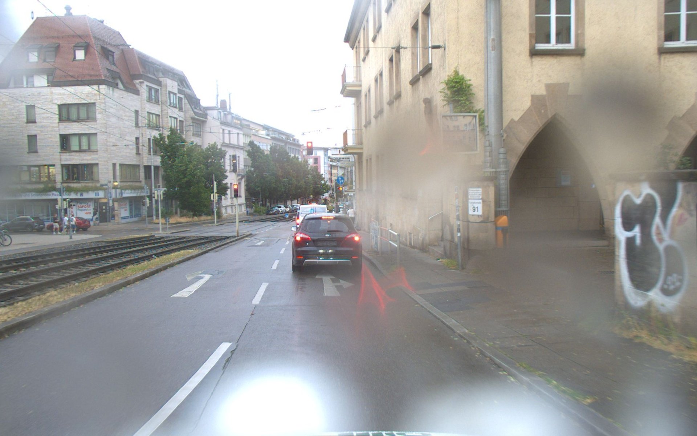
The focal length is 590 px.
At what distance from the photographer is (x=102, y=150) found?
64208 millimetres

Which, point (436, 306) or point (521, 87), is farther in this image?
point (521, 87)

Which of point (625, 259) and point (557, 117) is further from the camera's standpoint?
point (557, 117)

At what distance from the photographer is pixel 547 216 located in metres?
19.6

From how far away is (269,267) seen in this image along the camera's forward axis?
55.5ft

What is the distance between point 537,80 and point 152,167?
59.7 metres

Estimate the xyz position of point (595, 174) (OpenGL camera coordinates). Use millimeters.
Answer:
(6782, 1059, -16494)

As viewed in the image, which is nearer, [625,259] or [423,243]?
[625,259]

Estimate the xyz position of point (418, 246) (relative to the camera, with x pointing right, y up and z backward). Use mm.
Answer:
(2258, -1058, -20643)

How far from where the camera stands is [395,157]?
986 inches

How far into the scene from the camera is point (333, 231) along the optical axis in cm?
1416

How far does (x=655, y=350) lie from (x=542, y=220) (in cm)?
1379

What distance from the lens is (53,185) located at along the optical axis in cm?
6490

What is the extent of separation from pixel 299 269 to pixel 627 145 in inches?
368

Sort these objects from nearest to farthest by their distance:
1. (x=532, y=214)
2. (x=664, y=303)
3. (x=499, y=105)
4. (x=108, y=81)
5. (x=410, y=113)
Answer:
(x=664, y=303), (x=499, y=105), (x=532, y=214), (x=410, y=113), (x=108, y=81)

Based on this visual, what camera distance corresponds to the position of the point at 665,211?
6443 millimetres

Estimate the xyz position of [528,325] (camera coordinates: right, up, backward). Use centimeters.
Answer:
(237, -144, -796)

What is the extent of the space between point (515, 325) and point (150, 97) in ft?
250

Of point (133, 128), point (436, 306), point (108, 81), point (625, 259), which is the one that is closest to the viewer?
point (625, 259)

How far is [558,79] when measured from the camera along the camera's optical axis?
1585 cm

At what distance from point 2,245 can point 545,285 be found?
3657 centimetres

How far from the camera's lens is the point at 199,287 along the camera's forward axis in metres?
12.4

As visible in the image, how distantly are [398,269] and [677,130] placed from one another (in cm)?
850
